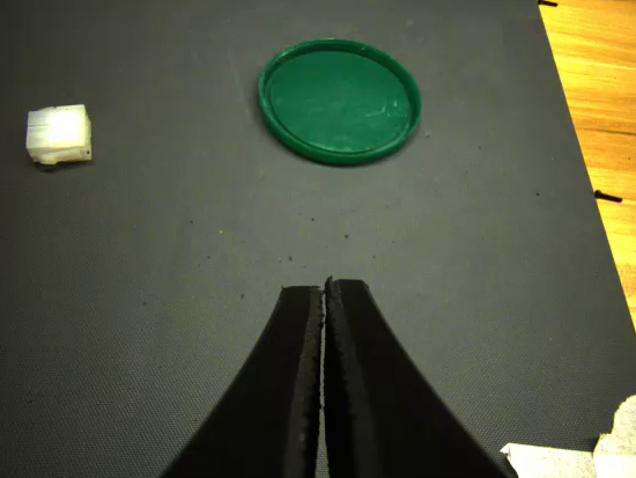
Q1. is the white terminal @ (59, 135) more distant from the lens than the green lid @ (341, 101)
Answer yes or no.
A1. no

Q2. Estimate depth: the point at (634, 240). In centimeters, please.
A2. about 39.7 cm

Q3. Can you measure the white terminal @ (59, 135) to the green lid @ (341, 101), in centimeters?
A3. about 16.0 cm

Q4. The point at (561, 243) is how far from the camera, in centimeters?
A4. about 38.0 cm

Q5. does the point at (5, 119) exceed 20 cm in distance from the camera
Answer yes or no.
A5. yes

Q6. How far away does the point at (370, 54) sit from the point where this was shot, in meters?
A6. about 0.441 m

